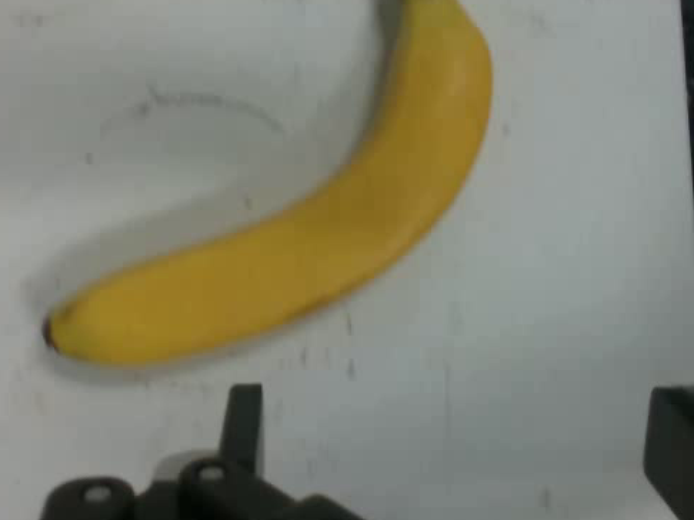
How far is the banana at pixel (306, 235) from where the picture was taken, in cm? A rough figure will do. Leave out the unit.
29
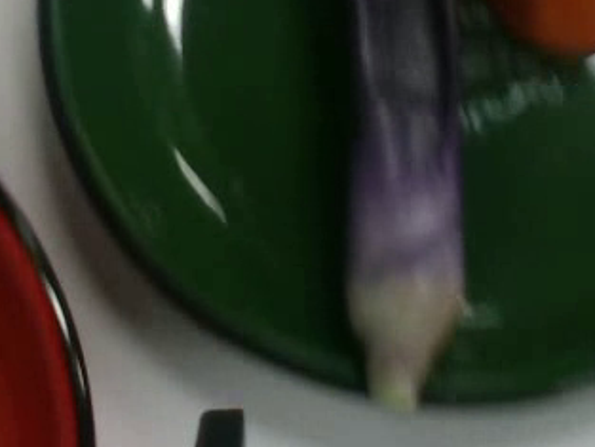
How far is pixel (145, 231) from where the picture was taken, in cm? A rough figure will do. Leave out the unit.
30
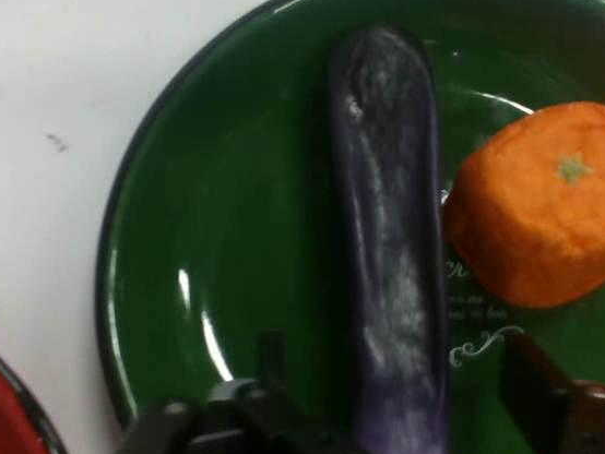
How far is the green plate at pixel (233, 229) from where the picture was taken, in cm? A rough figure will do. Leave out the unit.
25
